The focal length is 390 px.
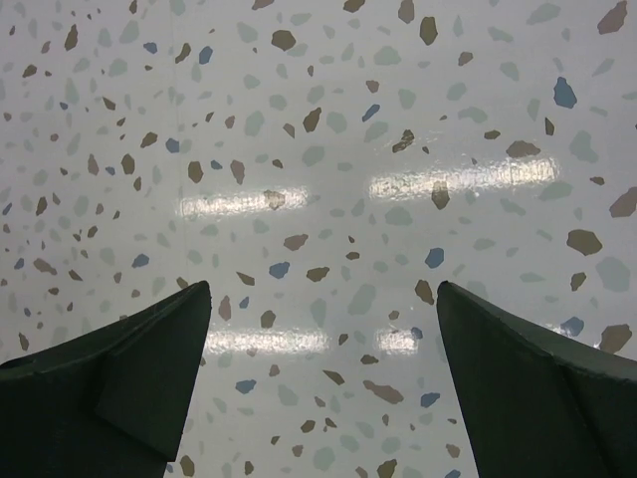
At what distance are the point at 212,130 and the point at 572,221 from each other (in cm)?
28.1

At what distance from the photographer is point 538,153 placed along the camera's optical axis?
263 millimetres

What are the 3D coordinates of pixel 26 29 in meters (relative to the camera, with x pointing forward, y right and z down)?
(0.383, -0.296, -0.213)

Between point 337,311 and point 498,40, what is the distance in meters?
0.224

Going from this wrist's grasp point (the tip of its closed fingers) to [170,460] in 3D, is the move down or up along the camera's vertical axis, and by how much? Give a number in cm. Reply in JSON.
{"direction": "down", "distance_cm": 4.5}

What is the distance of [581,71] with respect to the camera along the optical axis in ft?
0.835

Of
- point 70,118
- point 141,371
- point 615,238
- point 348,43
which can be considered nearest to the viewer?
point 141,371

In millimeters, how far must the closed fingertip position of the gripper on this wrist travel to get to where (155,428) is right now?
71

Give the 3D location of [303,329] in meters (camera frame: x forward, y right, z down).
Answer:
(0.311, -0.019, 0.066)

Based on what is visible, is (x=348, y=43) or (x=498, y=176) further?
(x=348, y=43)

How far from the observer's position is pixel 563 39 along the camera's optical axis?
25.7 centimetres

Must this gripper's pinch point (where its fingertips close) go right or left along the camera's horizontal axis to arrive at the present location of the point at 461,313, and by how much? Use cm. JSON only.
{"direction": "right", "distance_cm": 4.5}

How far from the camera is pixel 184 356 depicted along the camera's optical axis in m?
0.121

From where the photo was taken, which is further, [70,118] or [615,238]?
[70,118]

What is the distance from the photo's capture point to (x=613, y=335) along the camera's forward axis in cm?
25.2

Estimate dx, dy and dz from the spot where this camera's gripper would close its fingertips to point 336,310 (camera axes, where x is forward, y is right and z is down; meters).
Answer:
(0.154, 0.009, 0.032)

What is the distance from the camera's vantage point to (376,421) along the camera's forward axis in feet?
0.972

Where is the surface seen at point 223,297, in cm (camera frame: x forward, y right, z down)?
(32.9, -8.7, 4.4)

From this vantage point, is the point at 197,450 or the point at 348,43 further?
the point at 197,450

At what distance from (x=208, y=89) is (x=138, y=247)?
0.153 metres

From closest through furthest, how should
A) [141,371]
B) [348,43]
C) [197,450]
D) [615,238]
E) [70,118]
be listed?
1. [141,371]
2. [615,238]
3. [348,43]
4. [197,450]
5. [70,118]

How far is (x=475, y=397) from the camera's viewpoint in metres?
0.113

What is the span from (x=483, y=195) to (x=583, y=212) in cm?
6.4

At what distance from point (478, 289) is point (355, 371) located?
0.110 m

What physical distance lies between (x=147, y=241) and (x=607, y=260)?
35.7 centimetres

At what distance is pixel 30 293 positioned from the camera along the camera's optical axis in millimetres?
388

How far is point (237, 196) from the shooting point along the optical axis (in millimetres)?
324
